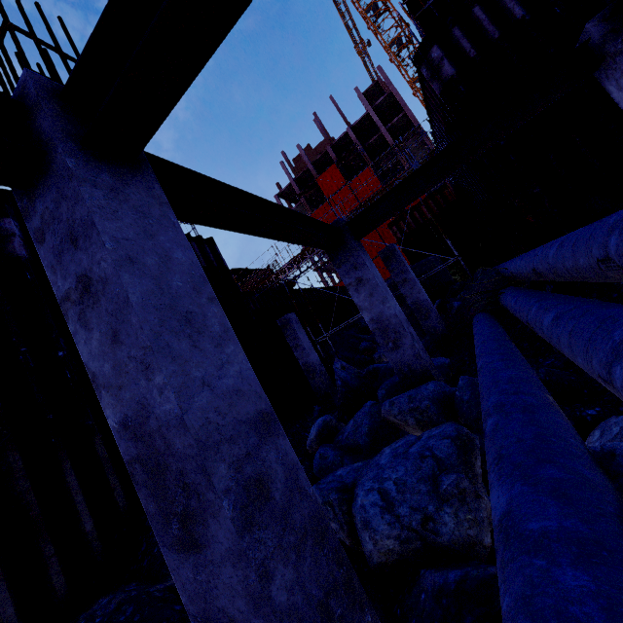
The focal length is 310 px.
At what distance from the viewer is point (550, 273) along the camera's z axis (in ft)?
15.2

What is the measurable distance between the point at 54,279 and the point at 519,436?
3216mm

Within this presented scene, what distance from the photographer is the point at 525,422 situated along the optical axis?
7.61 feet

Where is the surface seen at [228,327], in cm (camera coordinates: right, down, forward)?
(-55, 11, 207)

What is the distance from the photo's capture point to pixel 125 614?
3.14 m

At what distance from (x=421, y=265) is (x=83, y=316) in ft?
53.1

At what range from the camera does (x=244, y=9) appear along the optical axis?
164 centimetres

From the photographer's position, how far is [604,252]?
263 cm

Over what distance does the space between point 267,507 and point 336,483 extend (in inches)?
88.4

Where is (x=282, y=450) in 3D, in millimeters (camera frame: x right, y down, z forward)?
(-174, 842, 1891)

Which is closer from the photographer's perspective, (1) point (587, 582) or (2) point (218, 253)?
(1) point (587, 582)

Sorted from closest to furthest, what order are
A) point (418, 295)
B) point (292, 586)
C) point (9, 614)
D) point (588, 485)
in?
point (292, 586)
point (588, 485)
point (9, 614)
point (418, 295)

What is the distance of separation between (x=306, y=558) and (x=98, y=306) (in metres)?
1.75

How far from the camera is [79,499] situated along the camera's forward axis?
15.3 ft

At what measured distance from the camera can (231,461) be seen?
158 centimetres

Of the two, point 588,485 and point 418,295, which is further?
point 418,295

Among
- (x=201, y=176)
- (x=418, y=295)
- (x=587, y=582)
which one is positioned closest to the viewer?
(x=587, y=582)

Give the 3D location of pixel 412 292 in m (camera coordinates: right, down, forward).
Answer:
(3.42, -0.65, 10.59)

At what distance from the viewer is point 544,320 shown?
3.87 metres

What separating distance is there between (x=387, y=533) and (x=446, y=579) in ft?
1.90

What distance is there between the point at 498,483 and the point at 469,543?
49.1 inches

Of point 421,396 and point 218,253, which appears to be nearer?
point 421,396

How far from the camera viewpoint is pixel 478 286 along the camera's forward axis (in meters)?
11.5
